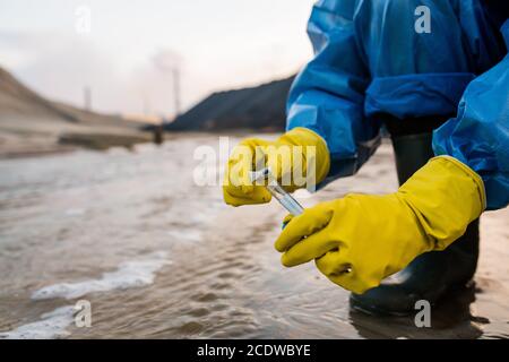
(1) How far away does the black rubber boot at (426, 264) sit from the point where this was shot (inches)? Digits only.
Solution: 48.1
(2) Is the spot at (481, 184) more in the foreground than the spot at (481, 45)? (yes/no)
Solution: Yes.
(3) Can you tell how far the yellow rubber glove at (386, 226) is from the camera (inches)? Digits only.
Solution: 36.7
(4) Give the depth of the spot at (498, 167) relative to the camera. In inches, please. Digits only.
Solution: 38.1
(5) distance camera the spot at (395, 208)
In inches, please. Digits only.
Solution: 37.1
